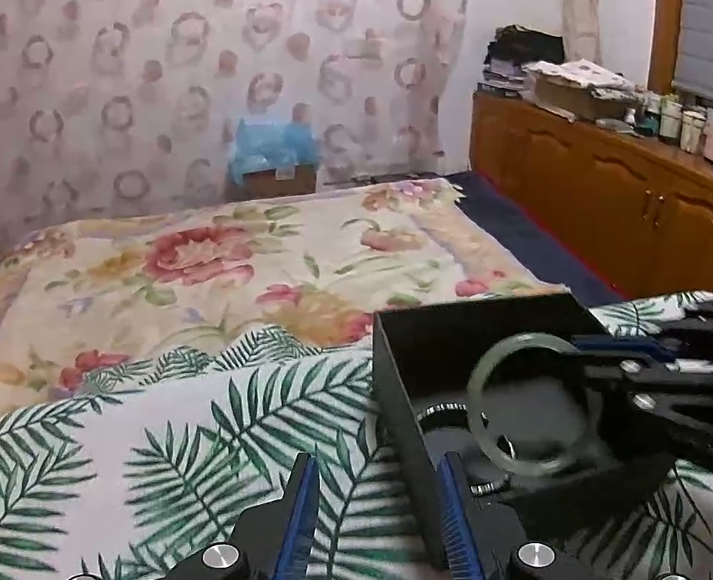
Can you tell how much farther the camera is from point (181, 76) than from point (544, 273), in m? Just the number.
0.70
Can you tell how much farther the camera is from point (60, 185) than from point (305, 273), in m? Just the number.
0.70
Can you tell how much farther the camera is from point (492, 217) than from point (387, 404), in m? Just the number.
1.02
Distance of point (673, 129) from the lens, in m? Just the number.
1.43
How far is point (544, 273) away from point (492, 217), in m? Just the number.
0.30
